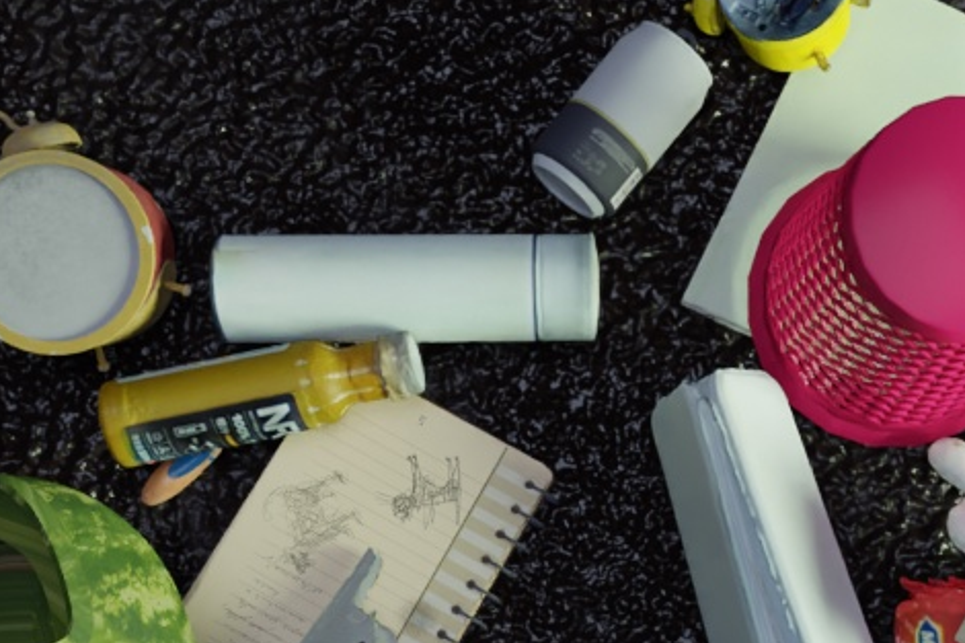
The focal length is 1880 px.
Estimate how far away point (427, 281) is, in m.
1.11
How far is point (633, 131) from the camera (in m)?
1.14
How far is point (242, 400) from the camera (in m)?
1.10
